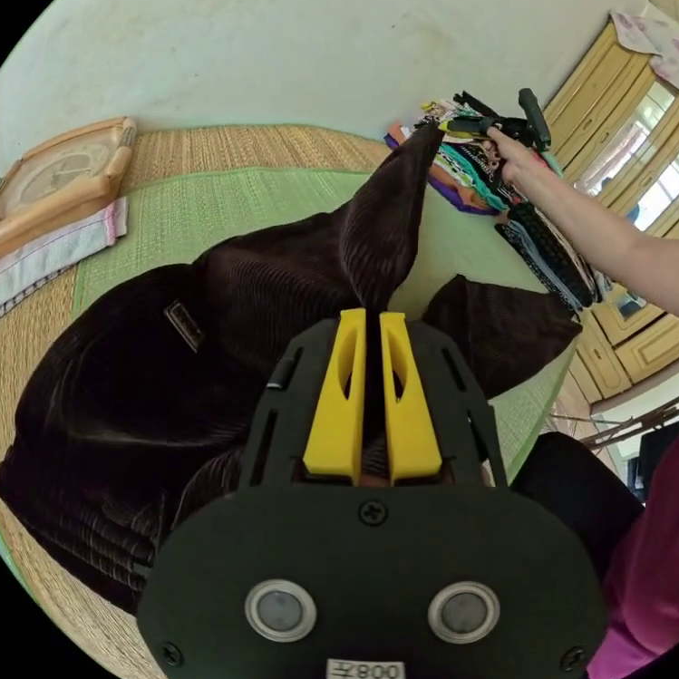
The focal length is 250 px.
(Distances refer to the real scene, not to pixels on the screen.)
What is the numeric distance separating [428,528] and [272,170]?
2.019 ft

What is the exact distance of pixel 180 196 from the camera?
36.4 cm

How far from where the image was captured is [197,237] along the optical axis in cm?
34.1

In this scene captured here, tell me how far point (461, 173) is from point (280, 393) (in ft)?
2.86

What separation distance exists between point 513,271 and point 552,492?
1.994 feet

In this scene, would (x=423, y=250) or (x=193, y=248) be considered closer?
(x=193, y=248)

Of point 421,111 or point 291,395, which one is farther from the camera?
point 421,111

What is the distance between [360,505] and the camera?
0.05 meters

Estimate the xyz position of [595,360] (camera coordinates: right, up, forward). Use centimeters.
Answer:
(186.2, -19.9, 126.8)

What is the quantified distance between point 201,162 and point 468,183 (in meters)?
0.74

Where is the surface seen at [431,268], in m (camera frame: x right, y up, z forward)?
(0.185, 0.144, 0.483)

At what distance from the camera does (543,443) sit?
0.39 metres

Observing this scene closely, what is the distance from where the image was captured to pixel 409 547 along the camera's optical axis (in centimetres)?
4.2

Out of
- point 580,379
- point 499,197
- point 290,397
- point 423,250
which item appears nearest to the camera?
point 290,397

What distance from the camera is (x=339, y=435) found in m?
0.07

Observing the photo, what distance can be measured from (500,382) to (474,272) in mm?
294

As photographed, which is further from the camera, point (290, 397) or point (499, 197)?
point (499, 197)

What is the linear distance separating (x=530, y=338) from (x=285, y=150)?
2.448ft

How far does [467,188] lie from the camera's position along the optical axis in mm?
647

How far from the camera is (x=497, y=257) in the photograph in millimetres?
632

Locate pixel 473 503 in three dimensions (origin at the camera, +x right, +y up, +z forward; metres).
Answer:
(0.029, -0.039, 0.047)

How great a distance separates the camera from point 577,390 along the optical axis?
1.43m

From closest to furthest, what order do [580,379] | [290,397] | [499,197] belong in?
[290,397]
[499,197]
[580,379]
